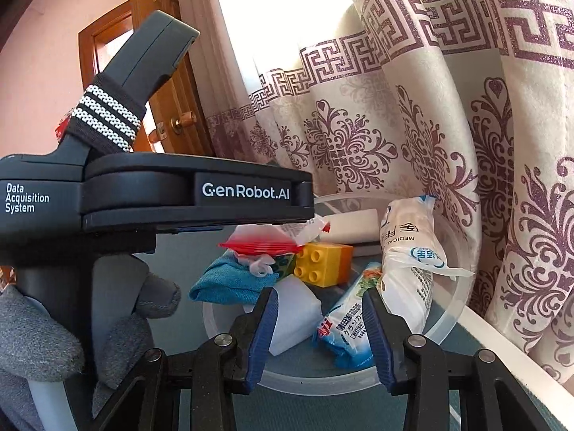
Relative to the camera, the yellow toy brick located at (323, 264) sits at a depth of 18 centimeters.
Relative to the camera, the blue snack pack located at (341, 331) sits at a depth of 15 centimeters.
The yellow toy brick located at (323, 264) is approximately 5 centimeters in width.
